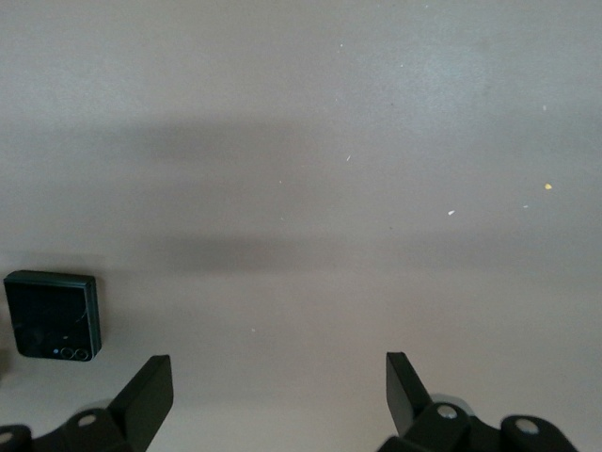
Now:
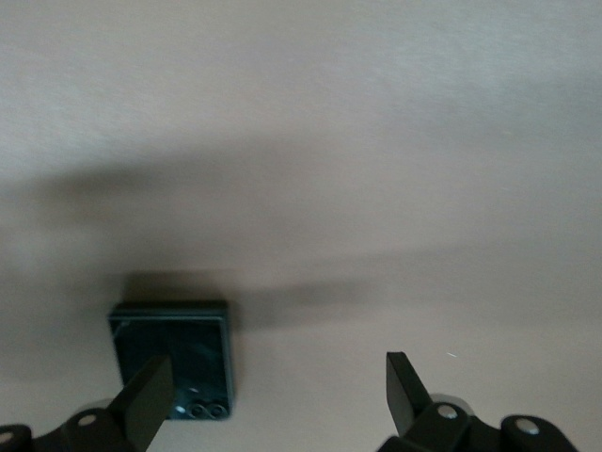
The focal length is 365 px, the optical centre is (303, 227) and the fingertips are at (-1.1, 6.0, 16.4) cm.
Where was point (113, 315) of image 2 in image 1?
[8, 279]
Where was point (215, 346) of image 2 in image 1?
[81, 307]
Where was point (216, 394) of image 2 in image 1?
[82, 341]
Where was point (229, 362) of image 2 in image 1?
[93, 319]
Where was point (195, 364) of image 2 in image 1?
[66, 319]
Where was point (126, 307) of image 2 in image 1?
[20, 274]
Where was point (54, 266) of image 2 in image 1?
out of view
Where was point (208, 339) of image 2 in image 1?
[76, 302]
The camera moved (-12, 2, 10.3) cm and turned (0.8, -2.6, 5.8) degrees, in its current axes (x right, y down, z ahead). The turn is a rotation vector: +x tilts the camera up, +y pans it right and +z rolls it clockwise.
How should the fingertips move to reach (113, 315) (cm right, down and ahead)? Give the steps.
Same point in image 1: (8, 279)
Lens distortion: small
With the camera's turn undone = (8, 279) rotated by (-0.8, 2.6, -5.8) degrees = (40, 310)
Disparity in x = 40 - 113 = -73 px
Pixels from centre = 40 - 303 = -263 px
Depth = (focal length * move right - pixels from centre * move ahead) / disparity = (365 * (-12) - (-263) * 10.3) / (-73) = (-4380 - (-2708.9)) / (-73) = -1671.1 / (-73) = 22.9 cm
Right of the camera = (x - centre x) * depth / focal length = (113 - 303) * 22.9 / 365 = -11.9 cm
Down from the camera = (y - centre y) * depth / focal length = (315 - 227) * 22.9 / 365 = 5.5 cm
From the fingertips = (right, down, depth) - fingertips = (-11.9, 5.5, 22.9) - (-1.1, 6.0, 16.4) = (-10.8, -0.5, 6.5) cm
Between the fingers? no
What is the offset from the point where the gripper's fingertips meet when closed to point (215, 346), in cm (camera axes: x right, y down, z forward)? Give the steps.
Same point in image 1: (81, 307)
Lens distortion: small
With the camera's turn undone = (81, 307) rotated by (-0.8, 2.6, -5.8) degrees = (112, 331)
Disparity in x = 112 - 215 = -103 px
Pixels from centre = 112 - 303 = -191 px
Depth = (focal length * move right - pixels from centre * move ahead) / disparity = (365 * (-12) - (-191) * 10.3) / (-103) = (-4380 - (-1967.3)) / (-103) = -2412.7 / (-103) = 23.4 cm
Right of the camera = (x - centre x) * depth / focal length = (215 - 303) * 23.4 / 365 = -5.6 cm
Down from the camera = (y - centre y) * depth / focal length = (346 - 227) * 23.4 / 365 = 7.6 cm
From the fingertips = (right, down, depth) - fingertips = (-5.6, 7.6, 23.4) - (-1.1, 6.0, 16.4) = (-4.5, 1.6, 7.0) cm
Between the fingers? no
